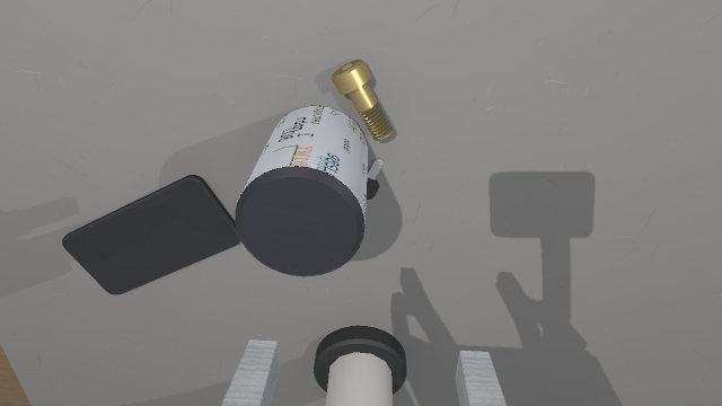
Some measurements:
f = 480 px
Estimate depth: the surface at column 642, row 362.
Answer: 465 mm
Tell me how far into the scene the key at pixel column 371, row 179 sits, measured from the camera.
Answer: 371 mm
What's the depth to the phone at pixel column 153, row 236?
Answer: 397 mm
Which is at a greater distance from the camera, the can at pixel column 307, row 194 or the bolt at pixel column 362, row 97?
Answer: the bolt
